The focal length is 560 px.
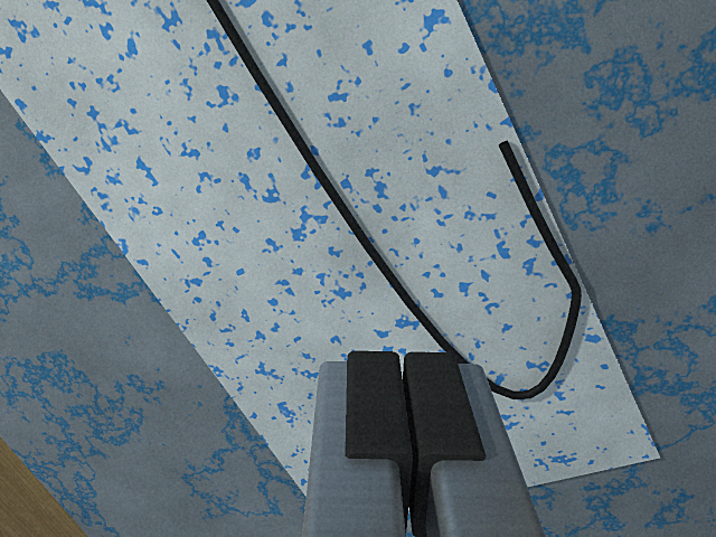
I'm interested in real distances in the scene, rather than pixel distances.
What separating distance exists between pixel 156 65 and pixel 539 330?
0.212 meters

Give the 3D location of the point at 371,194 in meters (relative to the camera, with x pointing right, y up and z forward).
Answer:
(0.006, 0.033, 0.252)

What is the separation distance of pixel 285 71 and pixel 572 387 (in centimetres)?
20.2

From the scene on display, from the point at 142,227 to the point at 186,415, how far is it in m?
0.126

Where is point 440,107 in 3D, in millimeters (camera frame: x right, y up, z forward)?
(34, 66, 229)

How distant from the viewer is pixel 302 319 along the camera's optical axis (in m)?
0.291

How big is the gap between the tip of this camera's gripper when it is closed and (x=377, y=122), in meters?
0.156

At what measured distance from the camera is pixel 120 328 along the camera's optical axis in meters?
0.322

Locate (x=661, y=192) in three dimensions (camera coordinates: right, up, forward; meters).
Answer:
(0.124, 0.031, 0.229)

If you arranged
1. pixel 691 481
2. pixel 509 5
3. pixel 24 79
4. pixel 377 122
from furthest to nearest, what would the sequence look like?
pixel 691 481, pixel 24 79, pixel 377 122, pixel 509 5

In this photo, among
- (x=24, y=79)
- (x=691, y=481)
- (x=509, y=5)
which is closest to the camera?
(x=509, y=5)

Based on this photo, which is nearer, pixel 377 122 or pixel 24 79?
pixel 377 122

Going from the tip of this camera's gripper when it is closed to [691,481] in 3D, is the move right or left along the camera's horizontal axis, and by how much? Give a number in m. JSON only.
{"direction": "right", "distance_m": 0.167}

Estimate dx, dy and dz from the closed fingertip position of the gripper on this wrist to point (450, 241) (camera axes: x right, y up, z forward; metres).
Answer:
(0.034, 0.035, 0.150)

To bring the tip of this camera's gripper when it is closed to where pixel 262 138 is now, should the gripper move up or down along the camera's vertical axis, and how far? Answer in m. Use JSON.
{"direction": "up", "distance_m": 0.081}

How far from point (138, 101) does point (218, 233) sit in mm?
70

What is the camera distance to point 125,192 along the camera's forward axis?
0.277 metres

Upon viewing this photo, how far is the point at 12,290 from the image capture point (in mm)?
325

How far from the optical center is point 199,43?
0.774ft

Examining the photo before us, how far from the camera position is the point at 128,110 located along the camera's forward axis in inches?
10.09

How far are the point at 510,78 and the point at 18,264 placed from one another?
0.278 meters

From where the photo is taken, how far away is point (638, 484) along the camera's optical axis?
300 mm

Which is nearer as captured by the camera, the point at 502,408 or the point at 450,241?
the point at 450,241

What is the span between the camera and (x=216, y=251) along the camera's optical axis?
28.2 cm

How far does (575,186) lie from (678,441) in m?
0.149

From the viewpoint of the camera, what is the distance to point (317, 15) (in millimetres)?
222
